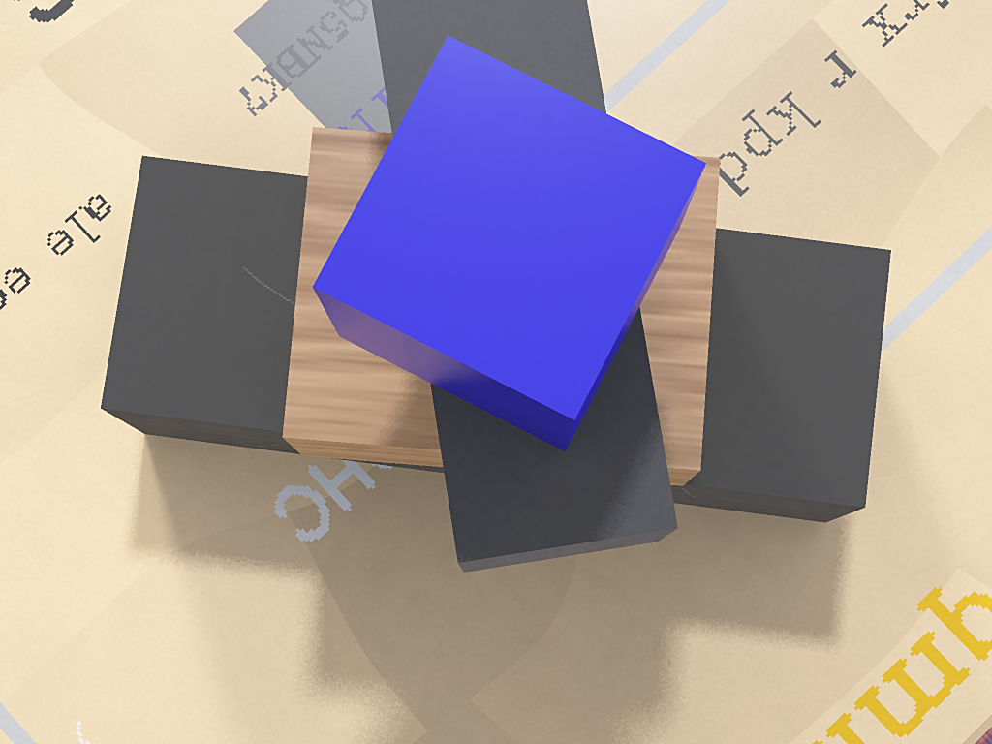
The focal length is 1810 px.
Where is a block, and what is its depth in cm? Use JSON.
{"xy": [506, 242], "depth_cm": 20.7}
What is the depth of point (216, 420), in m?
0.297
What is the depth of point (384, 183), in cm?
20.8
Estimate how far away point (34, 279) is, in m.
0.338
